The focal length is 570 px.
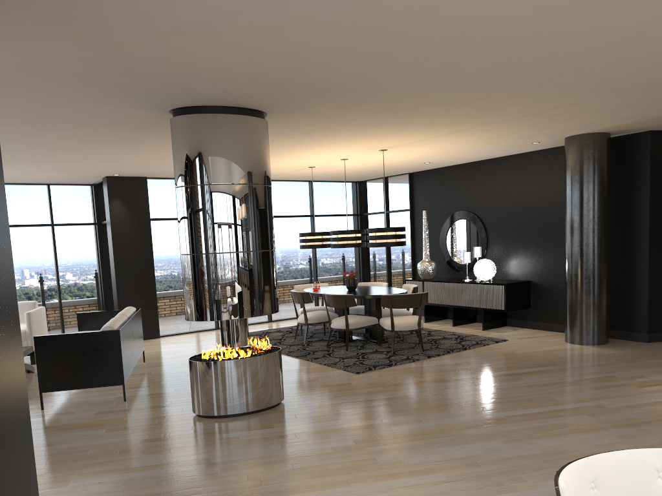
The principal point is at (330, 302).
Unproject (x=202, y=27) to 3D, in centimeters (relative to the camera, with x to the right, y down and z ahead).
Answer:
(-70, -149, 309)

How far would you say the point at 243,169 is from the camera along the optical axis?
16.4 feet

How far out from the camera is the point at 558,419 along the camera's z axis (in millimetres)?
4687

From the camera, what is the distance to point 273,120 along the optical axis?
18.2ft

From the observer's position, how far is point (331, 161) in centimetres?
869

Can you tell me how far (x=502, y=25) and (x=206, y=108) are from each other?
2.58m

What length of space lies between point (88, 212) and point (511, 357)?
7689mm

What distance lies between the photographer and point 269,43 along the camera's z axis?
3393 mm

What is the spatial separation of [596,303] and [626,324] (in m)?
0.67

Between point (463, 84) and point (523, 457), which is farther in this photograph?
point (463, 84)

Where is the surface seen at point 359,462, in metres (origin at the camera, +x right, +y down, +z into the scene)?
(0.20, 1.12, 4.00)

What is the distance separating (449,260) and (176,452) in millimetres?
6995

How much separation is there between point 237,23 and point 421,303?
497cm

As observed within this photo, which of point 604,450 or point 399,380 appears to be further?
point 399,380

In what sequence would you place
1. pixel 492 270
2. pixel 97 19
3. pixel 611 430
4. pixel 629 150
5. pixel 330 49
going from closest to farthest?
1. pixel 97 19
2. pixel 330 49
3. pixel 611 430
4. pixel 629 150
5. pixel 492 270

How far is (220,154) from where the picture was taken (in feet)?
16.1

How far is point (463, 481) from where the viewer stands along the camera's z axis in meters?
3.61

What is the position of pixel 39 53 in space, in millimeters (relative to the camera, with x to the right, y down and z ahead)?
(-1728, -1473, 3378)

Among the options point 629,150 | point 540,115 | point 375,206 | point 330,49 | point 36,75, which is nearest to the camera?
point 330,49

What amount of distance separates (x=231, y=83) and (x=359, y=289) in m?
4.97

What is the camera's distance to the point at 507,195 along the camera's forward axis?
9096mm

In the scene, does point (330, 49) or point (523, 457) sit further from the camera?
point (523, 457)

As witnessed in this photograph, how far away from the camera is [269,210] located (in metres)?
5.25
